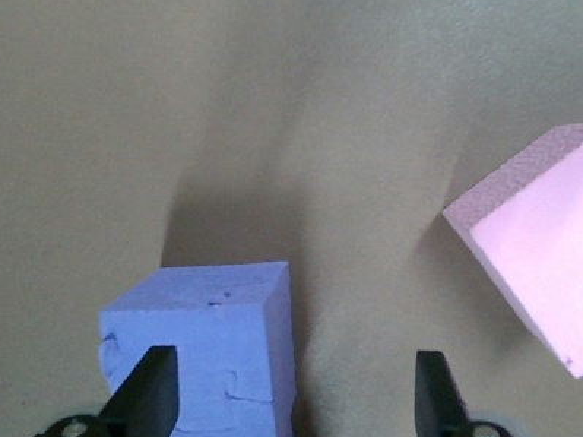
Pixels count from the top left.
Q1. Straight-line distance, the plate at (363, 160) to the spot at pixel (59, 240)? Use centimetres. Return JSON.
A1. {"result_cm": null}

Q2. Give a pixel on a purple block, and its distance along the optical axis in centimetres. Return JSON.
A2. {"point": [203, 370], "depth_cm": 20.4}

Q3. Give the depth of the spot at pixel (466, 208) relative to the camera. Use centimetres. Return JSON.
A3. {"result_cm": 21.2}

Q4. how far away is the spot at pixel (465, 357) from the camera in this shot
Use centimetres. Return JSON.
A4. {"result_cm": 25.2}

